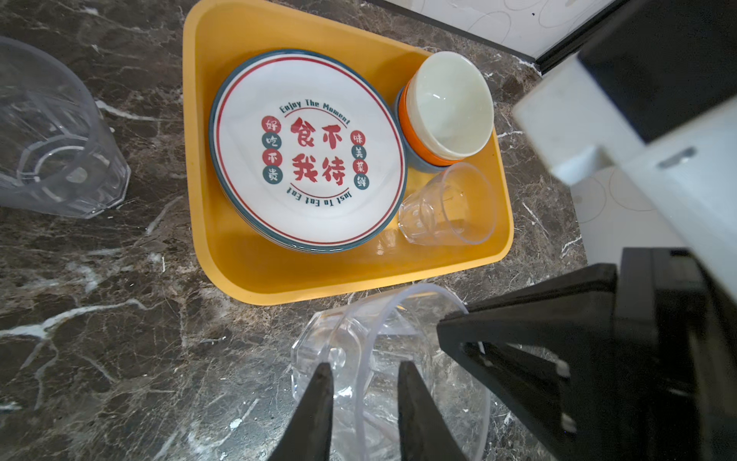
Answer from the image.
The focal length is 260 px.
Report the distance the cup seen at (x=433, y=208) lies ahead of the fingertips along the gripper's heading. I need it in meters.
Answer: 0.187 meters
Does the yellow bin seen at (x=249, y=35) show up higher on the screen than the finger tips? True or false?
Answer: true
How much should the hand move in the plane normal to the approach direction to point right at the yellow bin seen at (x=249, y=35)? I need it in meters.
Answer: 0.106 meters to the left and 0.133 meters up
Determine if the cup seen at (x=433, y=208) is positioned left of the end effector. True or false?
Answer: false
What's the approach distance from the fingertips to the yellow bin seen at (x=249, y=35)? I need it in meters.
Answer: 0.236 meters
